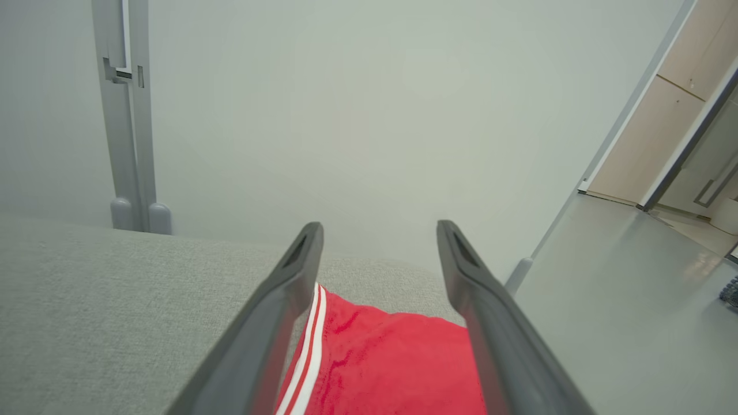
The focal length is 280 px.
Tell me which of pixel (424, 244) and pixel (67, 40) sits nearer to the lens. Pixel (67, 40).
Find the distance between pixel (120, 291) and the camera. Measure in meters. 0.242 metres.
Tell me how far into the scene pixel (95, 308) sits, measured from the camera. Measure in meters. 0.221 metres.
